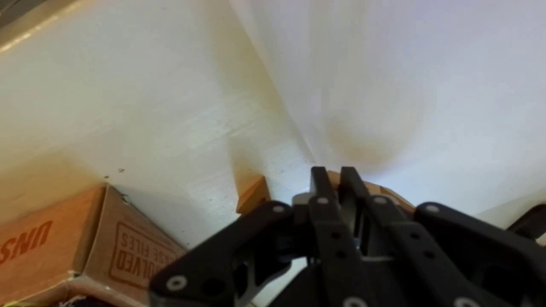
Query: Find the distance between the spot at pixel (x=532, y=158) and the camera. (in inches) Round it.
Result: 9
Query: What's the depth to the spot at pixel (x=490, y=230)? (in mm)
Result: 107
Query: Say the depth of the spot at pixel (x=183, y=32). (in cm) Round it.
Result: 12
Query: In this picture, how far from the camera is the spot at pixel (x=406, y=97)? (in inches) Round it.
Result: 7
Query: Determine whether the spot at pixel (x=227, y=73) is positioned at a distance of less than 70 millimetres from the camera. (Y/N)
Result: N
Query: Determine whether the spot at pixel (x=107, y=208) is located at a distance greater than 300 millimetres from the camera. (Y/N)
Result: N
